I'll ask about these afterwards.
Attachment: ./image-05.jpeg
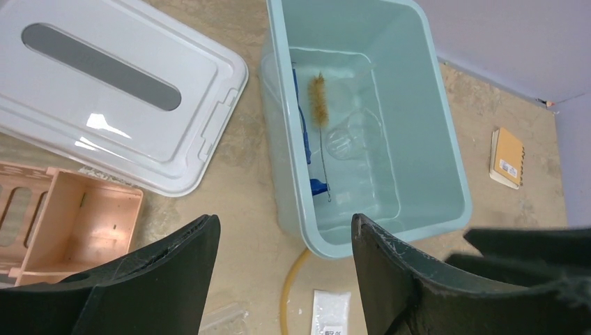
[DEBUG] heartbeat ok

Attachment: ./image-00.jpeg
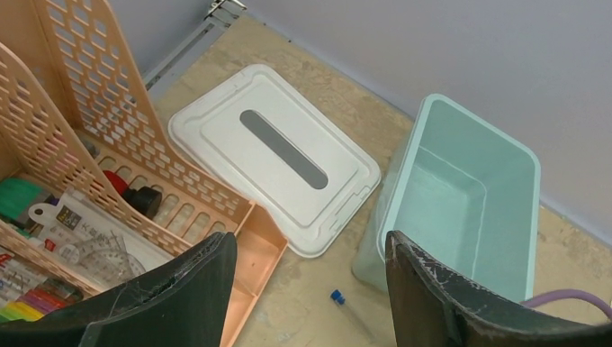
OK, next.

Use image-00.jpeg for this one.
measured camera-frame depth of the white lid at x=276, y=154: 58.7 cm
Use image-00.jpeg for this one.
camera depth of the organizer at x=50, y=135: 34.5 cm
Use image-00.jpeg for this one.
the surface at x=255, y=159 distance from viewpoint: 57.1 cm
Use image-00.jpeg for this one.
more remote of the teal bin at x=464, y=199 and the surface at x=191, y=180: the teal bin at x=464, y=199
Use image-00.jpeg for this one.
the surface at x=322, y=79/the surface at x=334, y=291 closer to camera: the surface at x=334, y=291
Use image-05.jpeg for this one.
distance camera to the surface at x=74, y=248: 30.9 cm
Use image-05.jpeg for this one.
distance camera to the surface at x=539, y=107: 70.5 cm
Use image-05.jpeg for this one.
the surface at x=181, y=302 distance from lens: 10.0 cm
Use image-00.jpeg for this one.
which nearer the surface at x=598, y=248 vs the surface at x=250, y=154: the surface at x=250, y=154
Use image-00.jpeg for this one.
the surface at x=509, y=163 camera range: 59.8 cm
